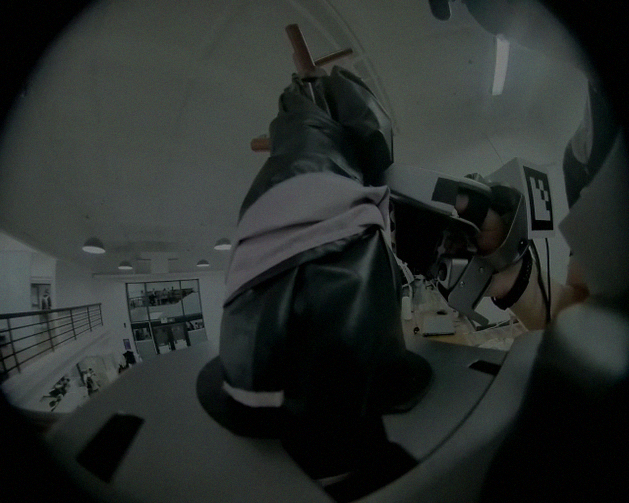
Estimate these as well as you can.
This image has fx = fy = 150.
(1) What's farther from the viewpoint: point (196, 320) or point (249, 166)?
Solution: point (196, 320)
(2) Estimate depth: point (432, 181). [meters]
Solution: 0.08
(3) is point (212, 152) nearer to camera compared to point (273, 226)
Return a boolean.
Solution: false
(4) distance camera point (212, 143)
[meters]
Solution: 1.85
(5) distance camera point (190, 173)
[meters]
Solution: 2.22
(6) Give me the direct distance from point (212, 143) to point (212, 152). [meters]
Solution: 0.19
